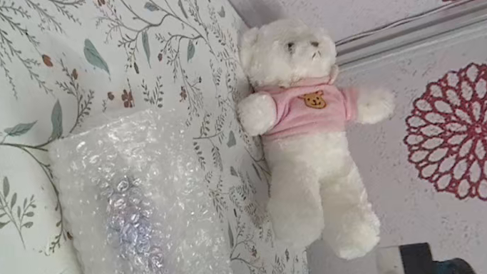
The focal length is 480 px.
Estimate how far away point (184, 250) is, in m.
0.34
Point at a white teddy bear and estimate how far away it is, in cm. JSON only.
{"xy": [297, 108], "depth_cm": 62.0}
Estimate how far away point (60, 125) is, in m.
0.31
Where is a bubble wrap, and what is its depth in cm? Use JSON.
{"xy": [140, 218], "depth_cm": 32.0}
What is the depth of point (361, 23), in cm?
80.2
